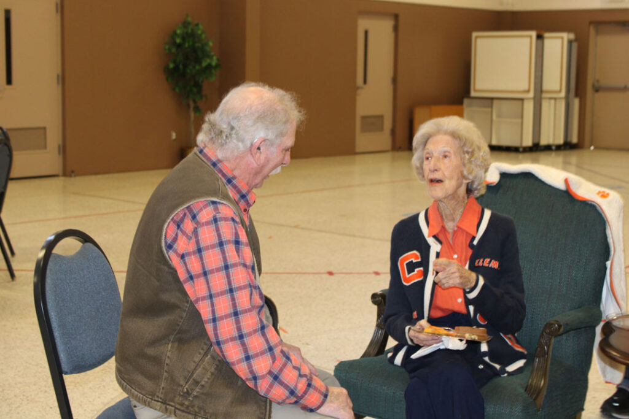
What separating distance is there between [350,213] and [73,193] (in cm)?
311

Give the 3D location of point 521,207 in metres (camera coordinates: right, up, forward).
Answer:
(0.76, 0.01, 2.85)

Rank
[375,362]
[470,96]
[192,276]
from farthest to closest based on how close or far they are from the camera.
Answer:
[470,96], [375,362], [192,276]

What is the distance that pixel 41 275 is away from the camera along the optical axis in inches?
73.4

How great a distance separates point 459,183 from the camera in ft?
8.34

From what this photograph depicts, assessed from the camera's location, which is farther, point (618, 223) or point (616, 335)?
point (618, 223)

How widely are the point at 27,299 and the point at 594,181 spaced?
7365mm

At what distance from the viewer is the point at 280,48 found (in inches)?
456

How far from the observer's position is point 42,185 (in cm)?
888

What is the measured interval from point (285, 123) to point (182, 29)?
8.64m

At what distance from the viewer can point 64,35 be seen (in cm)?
934

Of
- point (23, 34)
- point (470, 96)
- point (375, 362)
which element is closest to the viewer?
point (375, 362)

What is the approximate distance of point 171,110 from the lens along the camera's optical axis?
10.6 m

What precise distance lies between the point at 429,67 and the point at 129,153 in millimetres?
6055

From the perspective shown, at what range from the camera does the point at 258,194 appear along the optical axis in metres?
8.62

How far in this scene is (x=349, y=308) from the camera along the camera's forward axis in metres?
4.39

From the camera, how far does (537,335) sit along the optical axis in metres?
2.67

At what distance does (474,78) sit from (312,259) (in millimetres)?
9072

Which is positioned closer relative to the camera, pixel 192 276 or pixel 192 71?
pixel 192 276

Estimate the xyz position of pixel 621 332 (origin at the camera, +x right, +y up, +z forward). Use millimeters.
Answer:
(865, -348, 2189)

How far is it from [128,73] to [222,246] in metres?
8.86

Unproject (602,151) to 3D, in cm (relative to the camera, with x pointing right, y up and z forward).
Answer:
(510, 102, 1373)
